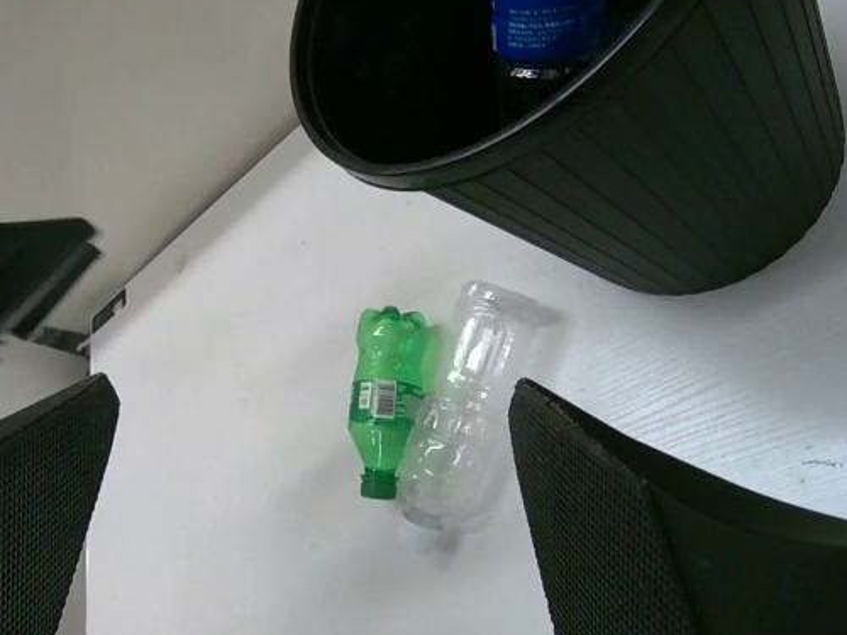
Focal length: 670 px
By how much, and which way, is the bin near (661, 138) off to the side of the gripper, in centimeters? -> 13.8 right
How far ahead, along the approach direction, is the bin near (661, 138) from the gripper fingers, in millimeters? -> 148
